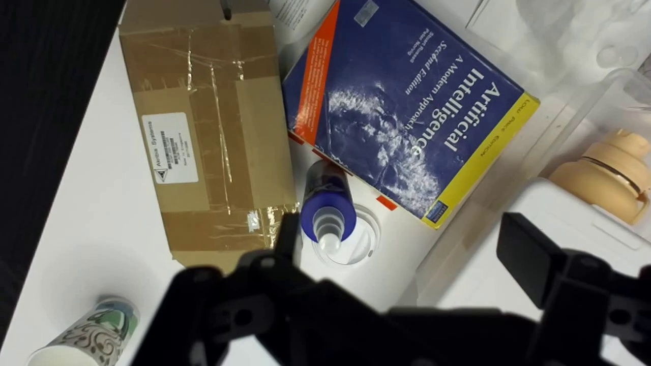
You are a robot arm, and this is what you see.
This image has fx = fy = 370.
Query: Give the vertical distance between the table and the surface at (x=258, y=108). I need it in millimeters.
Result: 51mm
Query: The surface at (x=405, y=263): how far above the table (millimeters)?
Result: 0mm
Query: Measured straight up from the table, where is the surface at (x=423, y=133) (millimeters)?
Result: 34mm
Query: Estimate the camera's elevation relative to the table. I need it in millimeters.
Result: 444mm
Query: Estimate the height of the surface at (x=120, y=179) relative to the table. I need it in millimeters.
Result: 0mm
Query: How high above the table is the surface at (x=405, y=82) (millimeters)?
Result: 34mm
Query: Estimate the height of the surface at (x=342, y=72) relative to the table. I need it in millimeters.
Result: 37mm
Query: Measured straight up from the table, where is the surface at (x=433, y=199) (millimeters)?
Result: 34mm
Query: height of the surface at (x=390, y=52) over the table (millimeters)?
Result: 35mm
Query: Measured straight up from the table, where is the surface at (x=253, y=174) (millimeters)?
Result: 53mm
